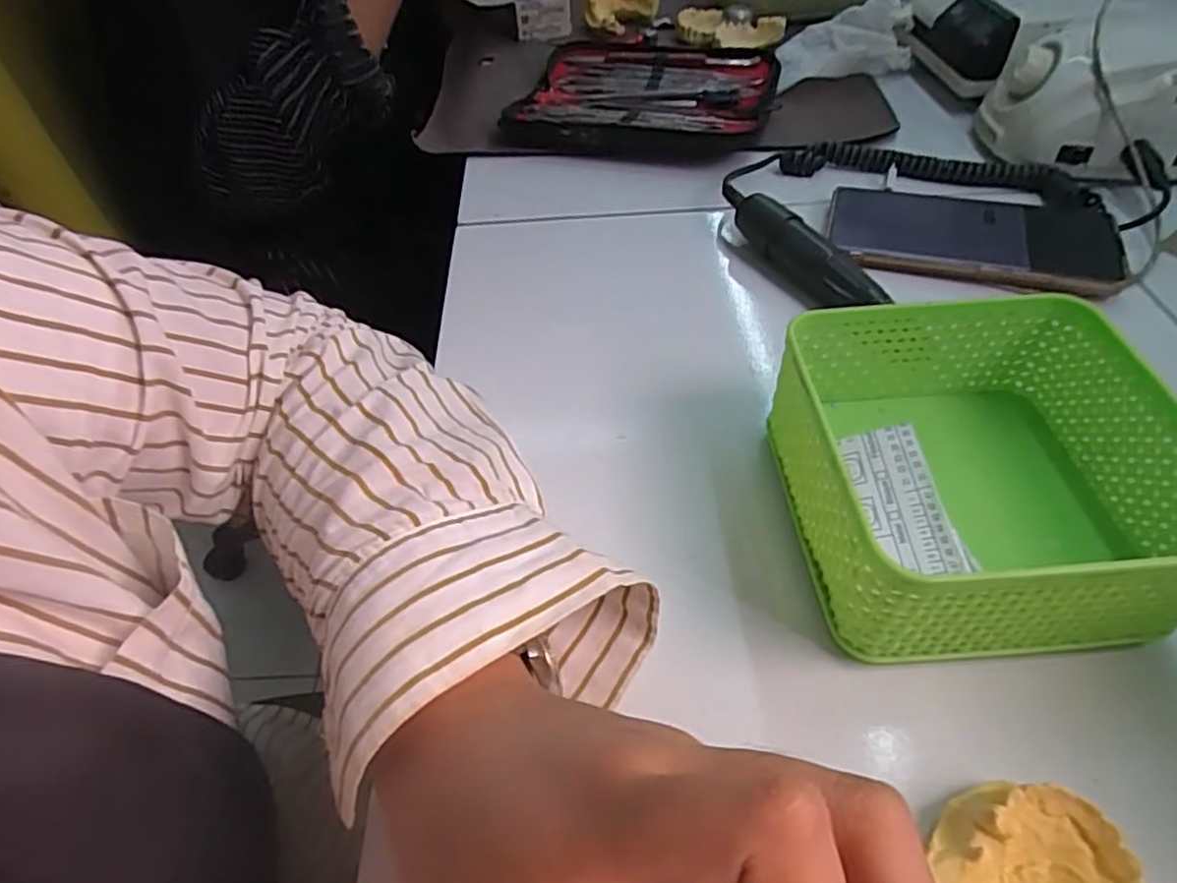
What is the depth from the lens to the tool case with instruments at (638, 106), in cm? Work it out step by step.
Edges: (508, 106), (767, 120)
Real span parallel to the image plane ≈ 20.7 cm
Span in pixels = √((767 - 508)² + (120 - 106)²) = 259 px
Focal length ≈ 690 px
Distance = focal length × real span / span in pixels = 690 × 20.7 / 259 = 55.1 cm
